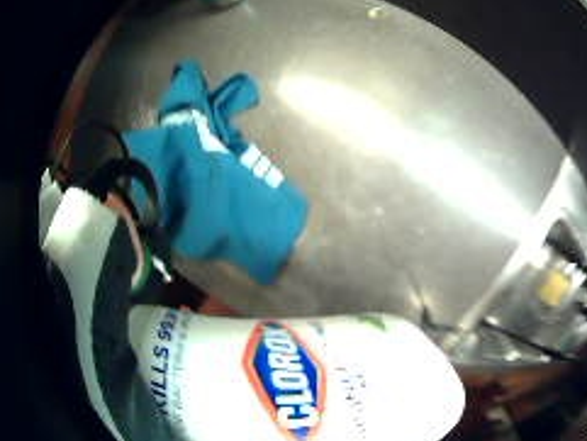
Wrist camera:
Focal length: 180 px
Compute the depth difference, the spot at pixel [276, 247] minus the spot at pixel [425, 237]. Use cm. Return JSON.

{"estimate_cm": 7.6}

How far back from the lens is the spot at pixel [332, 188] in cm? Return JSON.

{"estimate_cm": 25.6}

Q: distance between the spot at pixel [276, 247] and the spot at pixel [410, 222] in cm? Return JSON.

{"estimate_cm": 20.6}

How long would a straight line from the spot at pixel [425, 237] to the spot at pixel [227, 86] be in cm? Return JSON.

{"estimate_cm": 39.8}

